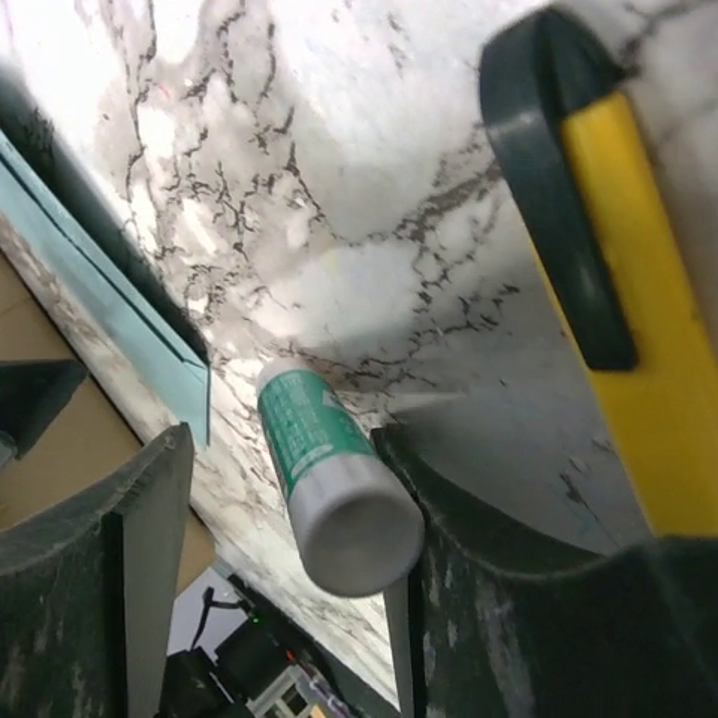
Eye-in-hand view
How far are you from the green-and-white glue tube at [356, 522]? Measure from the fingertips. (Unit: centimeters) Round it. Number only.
5
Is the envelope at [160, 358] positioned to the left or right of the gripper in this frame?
left
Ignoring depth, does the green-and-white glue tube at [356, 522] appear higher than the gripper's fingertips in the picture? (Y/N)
N
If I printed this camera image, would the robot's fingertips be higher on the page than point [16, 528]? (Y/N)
Y
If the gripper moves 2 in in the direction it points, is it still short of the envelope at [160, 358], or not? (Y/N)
Y
